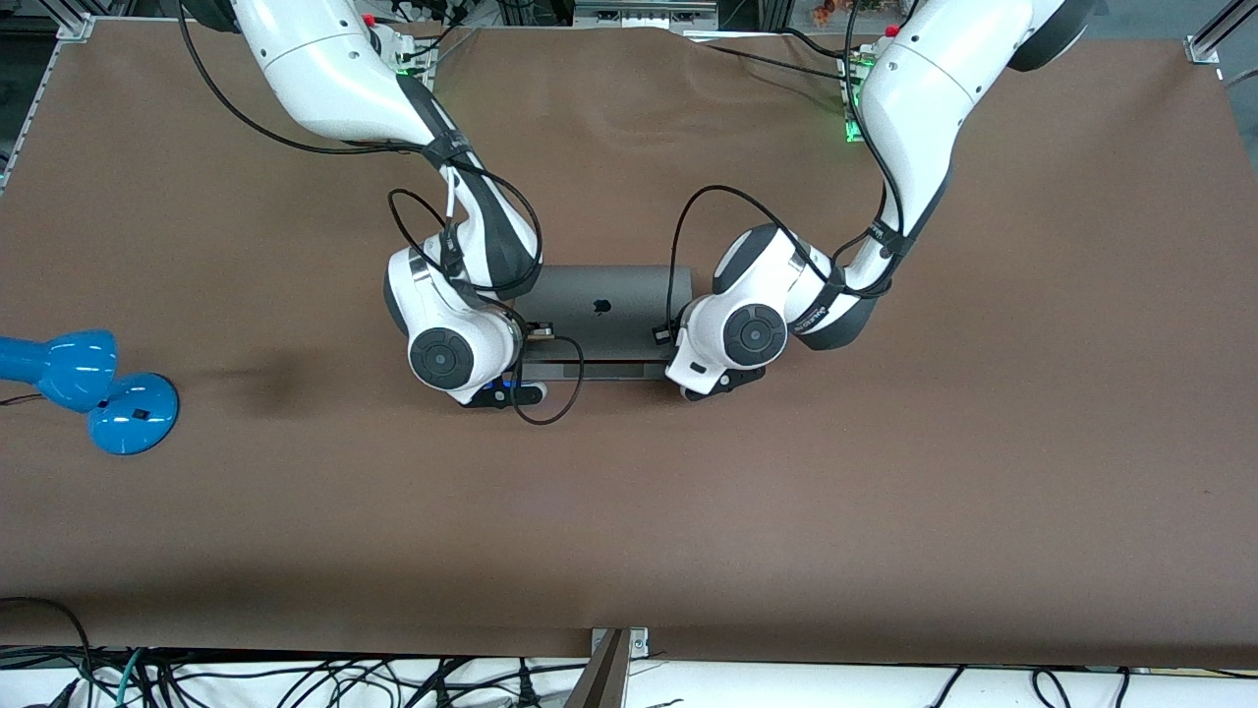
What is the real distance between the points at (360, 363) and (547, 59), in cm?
70.6
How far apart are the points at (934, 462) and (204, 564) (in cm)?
116.7
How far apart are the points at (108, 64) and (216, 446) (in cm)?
86.9
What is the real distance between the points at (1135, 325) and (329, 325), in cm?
141.5
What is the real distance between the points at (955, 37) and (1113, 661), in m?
0.932
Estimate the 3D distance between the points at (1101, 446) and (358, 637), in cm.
121.9
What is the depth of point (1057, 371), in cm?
109.9
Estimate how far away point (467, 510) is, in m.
1.027
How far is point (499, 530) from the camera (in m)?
1.011
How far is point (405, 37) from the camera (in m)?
1.281
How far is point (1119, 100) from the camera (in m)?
1.276
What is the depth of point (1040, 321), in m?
1.124
